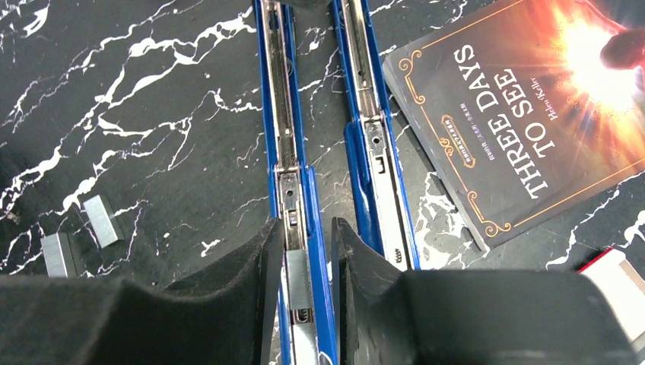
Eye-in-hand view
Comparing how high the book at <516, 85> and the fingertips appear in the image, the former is higher.
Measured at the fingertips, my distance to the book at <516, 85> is 17.8 cm.
